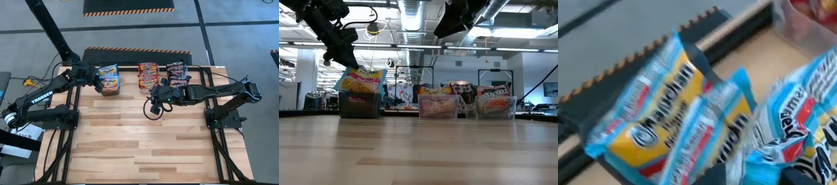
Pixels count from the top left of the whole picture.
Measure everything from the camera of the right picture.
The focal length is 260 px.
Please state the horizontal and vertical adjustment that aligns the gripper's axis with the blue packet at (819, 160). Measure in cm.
3.1 centimeters right, 0.5 centimeters up
